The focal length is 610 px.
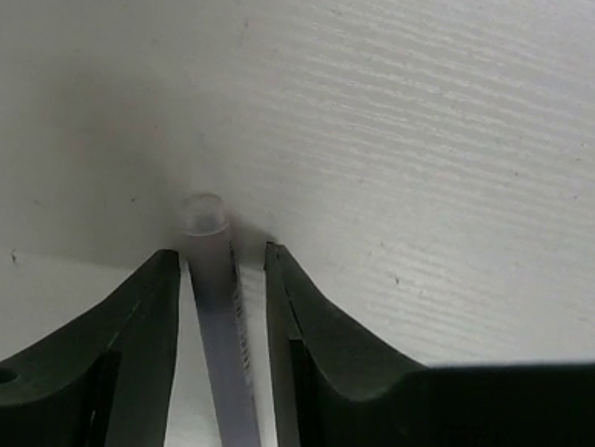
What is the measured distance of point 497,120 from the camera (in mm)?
139

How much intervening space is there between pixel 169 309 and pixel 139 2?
64 millimetres

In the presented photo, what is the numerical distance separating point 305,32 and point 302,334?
0.221 feet

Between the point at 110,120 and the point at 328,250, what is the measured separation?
0.200 feet

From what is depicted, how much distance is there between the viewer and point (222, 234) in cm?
14.6

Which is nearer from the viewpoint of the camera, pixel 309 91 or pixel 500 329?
pixel 309 91

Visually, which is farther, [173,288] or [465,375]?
[173,288]

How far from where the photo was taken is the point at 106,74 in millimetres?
128

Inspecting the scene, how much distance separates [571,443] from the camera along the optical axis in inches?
1.31

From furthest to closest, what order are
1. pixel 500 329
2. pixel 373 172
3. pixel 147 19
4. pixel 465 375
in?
pixel 500 329, pixel 373 172, pixel 147 19, pixel 465 375

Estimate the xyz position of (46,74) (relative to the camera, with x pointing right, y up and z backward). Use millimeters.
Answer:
(-55, 33, -127)

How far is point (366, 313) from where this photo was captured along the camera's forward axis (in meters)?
0.16

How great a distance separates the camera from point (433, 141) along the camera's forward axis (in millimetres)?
141

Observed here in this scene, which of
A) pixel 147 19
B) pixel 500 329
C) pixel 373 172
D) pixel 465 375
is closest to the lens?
pixel 465 375

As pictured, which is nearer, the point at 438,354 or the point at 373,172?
the point at 373,172

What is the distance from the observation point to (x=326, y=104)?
13.5 cm

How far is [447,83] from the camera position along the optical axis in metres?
0.14

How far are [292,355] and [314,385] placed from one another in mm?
16

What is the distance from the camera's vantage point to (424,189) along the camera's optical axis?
0.479ft

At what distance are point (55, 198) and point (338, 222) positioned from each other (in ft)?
0.22

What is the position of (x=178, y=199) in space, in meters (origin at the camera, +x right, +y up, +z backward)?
(-0.029, 0.006, -0.143)

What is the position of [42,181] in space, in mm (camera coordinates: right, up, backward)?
(-60, 10, -138)
